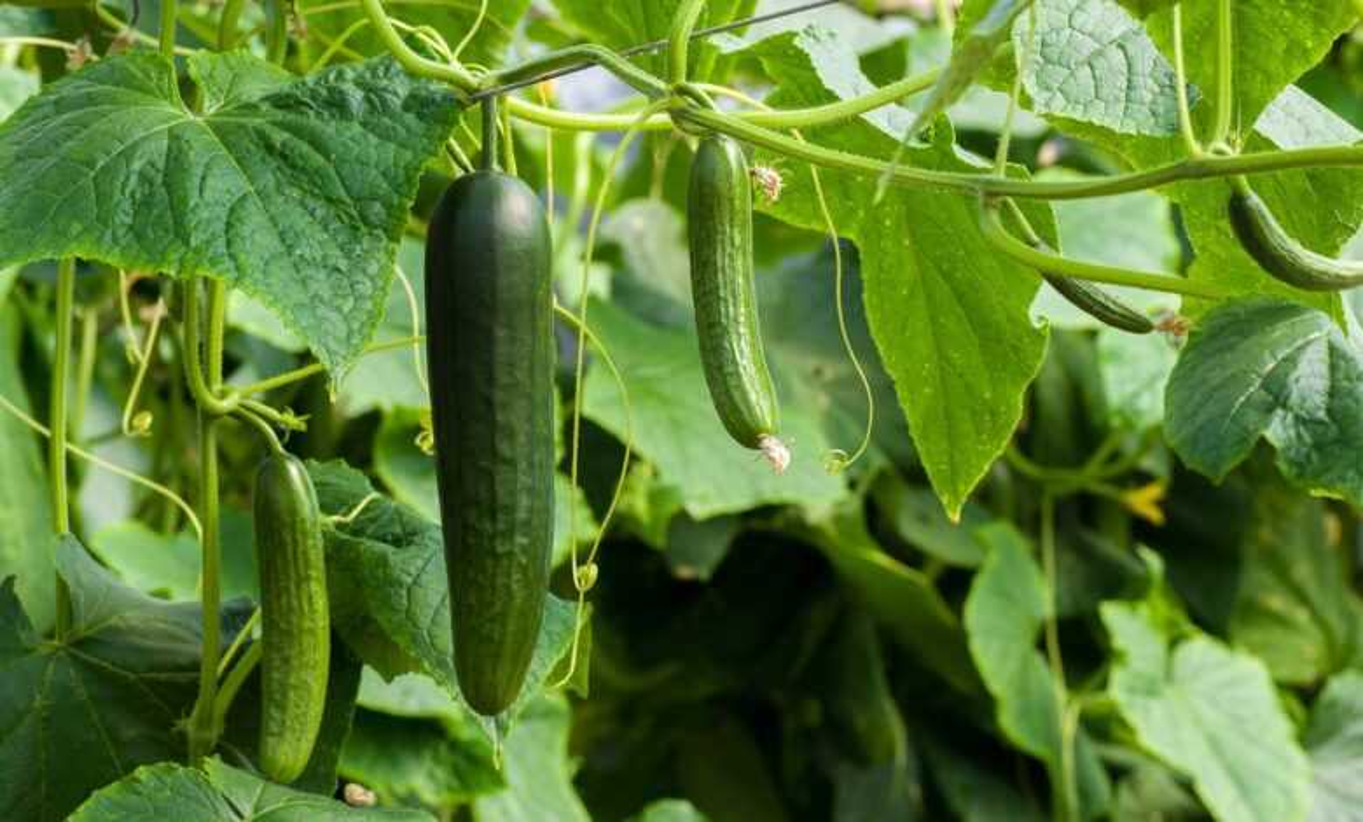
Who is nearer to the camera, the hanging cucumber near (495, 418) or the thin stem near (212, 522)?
the hanging cucumber
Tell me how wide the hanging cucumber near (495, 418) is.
1.5 inches
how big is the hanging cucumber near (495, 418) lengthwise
7.4 inches
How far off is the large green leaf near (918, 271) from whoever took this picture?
44.6 inches
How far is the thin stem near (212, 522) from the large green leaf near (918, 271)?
11.5 inches
